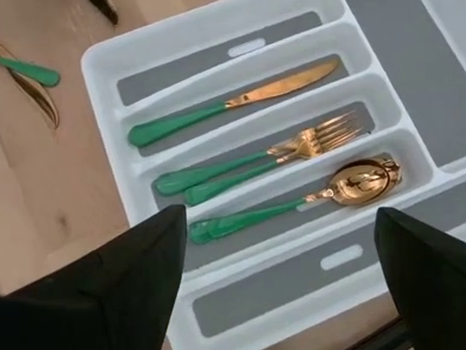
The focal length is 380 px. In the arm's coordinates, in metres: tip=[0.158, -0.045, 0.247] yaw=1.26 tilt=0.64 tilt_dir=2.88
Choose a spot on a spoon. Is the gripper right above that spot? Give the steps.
Spoon: at (304, 201)
Going straight down, the gripper lands at: (268, 250)
Offset right in the image ≈ 0.035 m
Offset up in the image ≈ 0.046 m
Image right, in the arm's axes = (cos(yaw), sin(yaw)) = (cos(1.26), sin(1.26)) = (0.306, 0.952)
Image up, in the arm's axes = (-sin(yaw), cos(yaw)) = (-0.952, 0.306)
Move = offset right * image right + offset up * image up = 0.035 * (0.306, 0.952) + 0.046 * (-0.952, 0.306) = (-0.033, 0.047) m
Goal = tip + move = (0.158, -0.045) + (-0.033, 0.047) = (0.125, 0.002) m
Length of the move = sqrt((-0.033)^2 + 0.047^2) = 0.057 m
Lined up (within 0.02 m)? 0.057 >= 0.02, so no
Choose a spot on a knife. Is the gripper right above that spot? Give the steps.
Knife: at (234, 105)
Going straight down, the gripper lands at: (268, 250)
Offset right in the image ≈ -0.034 m
Offset up in the image ≈ 0.144 m
Image right, in the arm's axes = (cos(yaw), sin(yaw)) = (cos(1.26), sin(1.26)) = (0.306, 0.952)
Image up, in the arm's axes = (-sin(yaw), cos(yaw)) = (-0.952, 0.306)
Move = offset right * image right + offset up * image up = -0.034 * (0.306, 0.952) + 0.144 * (-0.952, 0.306) = (-0.147, 0.012) m
Goal = tip + move = (0.158, -0.045) + (-0.147, 0.012) = (0.011, -0.033) m
Length of the move = sqrt((-0.147)^2 + 0.012^2) = 0.147 m
Lined up (within 0.02 m)? 0.147 >= 0.02, so no
